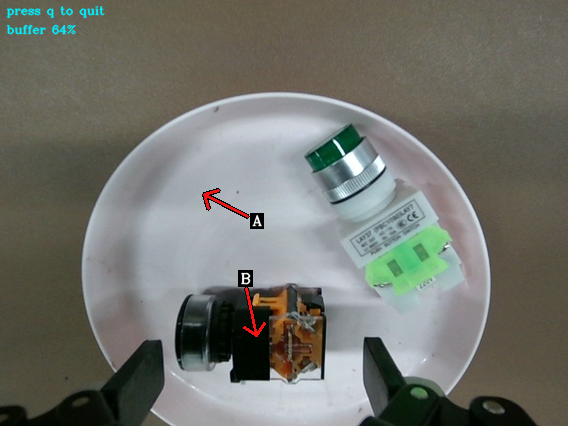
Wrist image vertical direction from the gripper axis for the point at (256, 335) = up
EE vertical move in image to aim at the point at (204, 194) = up
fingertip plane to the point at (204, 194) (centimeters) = 0.6
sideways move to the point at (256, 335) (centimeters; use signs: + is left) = 0.3
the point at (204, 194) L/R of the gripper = left
